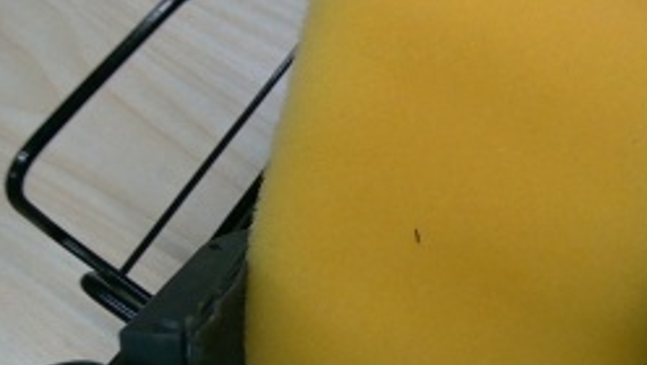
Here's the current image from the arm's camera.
If I'm looking through this camera, how far away is the yellow sponge at x=496, y=178?
84 mm

Give me the difference in range between the spot at x=53, y=335 and the spot at x=564, y=66, the first being farther.
83 mm

Okay, how far behind the spot at x=439, y=217 does the spot at x=61, y=178 sit?
101 mm

depth from camera for the spot at x=147, y=329
68 mm

What's the camera's distance to the spot at x=176, y=311?
73 mm

What is the depth value of the spot at x=520, y=131?
84 mm

